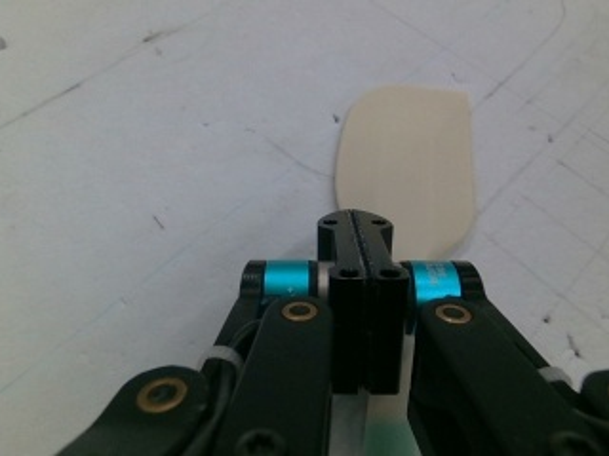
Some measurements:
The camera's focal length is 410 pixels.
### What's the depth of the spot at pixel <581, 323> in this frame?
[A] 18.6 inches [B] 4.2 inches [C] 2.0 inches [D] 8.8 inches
[B] 4.2 inches

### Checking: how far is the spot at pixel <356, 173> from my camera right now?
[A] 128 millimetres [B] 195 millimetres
[A] 128 millimetres

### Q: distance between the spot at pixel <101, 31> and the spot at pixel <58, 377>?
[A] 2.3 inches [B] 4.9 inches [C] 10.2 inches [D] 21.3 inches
[B] 4.9 inches

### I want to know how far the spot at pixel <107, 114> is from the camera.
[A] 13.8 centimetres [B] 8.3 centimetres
[A] 13.8 centimetres

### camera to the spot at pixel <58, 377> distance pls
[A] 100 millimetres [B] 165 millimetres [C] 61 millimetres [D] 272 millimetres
[A] 100 millimetres

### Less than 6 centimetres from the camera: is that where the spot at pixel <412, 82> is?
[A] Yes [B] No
[B] No

